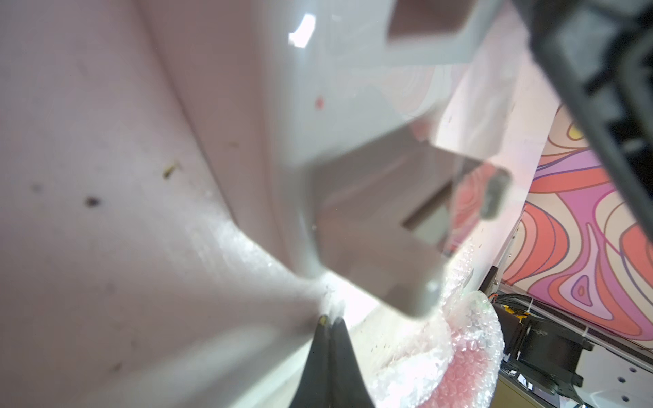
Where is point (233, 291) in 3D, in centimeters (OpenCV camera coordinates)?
(-2.5, 2.3, 6.2)

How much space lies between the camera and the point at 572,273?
553mm

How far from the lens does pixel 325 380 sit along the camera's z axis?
6.3 cm

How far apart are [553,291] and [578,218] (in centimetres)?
22.5

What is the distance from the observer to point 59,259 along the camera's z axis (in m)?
0.036

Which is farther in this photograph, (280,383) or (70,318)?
(280,383)

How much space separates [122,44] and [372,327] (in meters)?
0.148

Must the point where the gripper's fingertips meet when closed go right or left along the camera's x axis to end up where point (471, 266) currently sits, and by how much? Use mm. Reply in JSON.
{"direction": "right", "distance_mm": 183}

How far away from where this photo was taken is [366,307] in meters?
0.121

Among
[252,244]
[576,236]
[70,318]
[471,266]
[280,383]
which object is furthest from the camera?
[576,236]

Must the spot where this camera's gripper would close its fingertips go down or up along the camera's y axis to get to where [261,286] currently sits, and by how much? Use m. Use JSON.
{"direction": "up", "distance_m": 0.027}

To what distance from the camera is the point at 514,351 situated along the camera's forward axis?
35.8cm

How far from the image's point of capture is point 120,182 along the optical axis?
3.8 cm

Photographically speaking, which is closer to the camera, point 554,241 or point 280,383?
point 280,383

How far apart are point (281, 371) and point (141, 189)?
0.264 feet

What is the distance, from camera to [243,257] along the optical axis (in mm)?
60

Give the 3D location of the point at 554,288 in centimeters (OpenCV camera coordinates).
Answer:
(60.1, 21.8, 60.1)

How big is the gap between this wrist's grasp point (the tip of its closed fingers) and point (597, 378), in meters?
0.428

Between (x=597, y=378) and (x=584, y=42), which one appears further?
(x=597, y=378)

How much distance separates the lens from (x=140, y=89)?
0.036 metres

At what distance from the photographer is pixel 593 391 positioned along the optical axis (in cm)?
29.0

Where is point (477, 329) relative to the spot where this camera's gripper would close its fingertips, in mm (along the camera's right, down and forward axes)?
(147, 68, 127)

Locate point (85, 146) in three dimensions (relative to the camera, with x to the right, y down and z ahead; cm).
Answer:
(-3.6, -0.8, 3.4)

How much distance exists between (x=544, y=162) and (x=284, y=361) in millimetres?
651

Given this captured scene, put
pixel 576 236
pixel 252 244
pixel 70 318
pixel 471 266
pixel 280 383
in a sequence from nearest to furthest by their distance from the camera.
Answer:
1. pixel 70 318
2. pixel 252 244
3. pixel 280 383
4. pixel 471 266
5. pixel 576 236

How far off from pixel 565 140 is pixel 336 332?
62.1 centimetres

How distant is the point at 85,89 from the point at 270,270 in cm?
5.3
